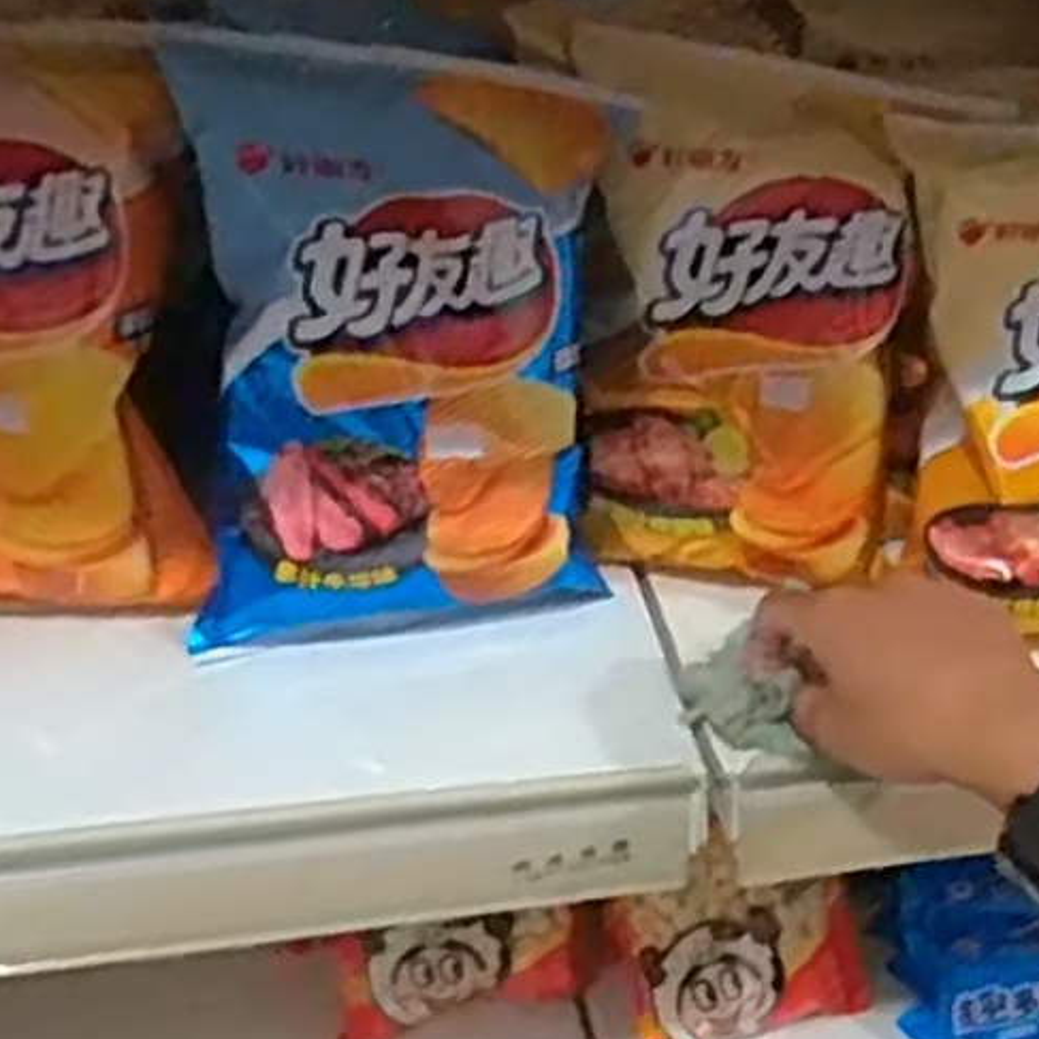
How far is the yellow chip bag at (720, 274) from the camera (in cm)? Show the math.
Edges: (740, 50), (753, 582)
Actual span ~ 21.9 cm
Span in the image = sqrt((753 - 740)**2 + (582 - 50)**2) = 532 px
Focal length ~ 1500 px
Depth = focal length * actual span / span in the image = 1500 * 21.9 / 532 = 61.7 cm
